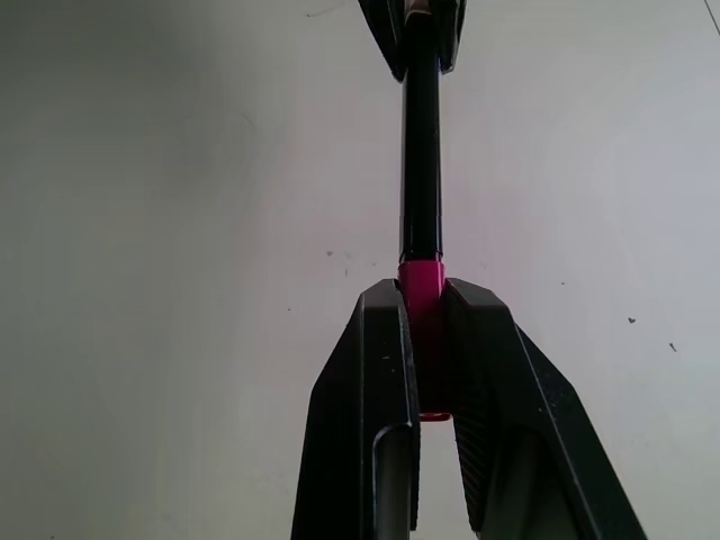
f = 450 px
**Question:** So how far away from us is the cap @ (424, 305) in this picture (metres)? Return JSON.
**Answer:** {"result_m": 0.092}

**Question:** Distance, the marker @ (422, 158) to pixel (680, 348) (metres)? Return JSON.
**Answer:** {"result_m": 0.162}

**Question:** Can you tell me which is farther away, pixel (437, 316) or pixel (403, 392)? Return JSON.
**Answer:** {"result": "pixel (437, 316)"}

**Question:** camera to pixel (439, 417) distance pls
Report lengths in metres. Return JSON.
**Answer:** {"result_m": 0.089}

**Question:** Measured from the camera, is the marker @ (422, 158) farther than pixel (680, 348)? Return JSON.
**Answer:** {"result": false}

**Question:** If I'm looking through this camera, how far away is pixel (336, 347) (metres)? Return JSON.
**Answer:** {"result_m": 0.073}

